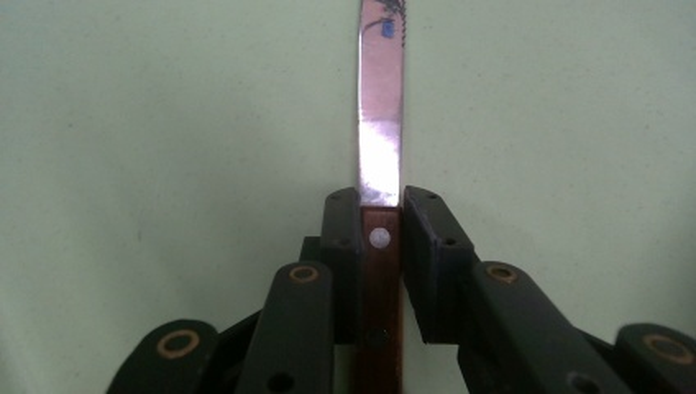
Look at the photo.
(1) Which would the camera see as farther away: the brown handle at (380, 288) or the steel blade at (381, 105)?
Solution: steel blade
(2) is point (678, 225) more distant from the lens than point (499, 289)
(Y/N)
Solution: Y
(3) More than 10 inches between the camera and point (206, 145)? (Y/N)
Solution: N
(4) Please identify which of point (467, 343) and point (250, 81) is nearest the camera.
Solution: point (467, 343)
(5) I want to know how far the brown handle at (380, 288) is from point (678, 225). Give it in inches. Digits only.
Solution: 3.8
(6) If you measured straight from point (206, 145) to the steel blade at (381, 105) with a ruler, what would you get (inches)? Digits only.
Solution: 2.4
